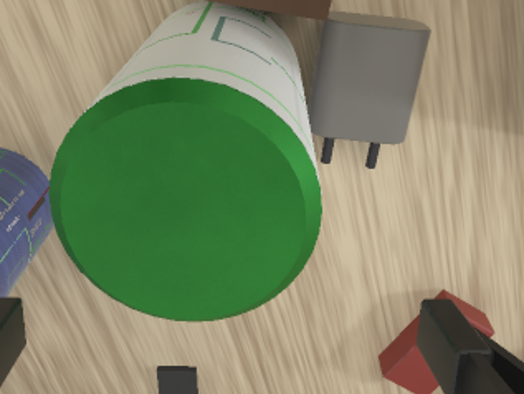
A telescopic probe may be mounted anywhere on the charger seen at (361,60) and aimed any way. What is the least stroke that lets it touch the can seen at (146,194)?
0.4 centimetres.
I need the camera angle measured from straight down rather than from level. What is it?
27°.
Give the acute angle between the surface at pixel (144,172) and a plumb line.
90°.
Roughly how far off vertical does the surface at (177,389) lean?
90°.
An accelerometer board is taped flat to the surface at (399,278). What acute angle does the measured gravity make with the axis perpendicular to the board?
0°.
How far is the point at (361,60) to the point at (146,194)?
11.6 centimetres.
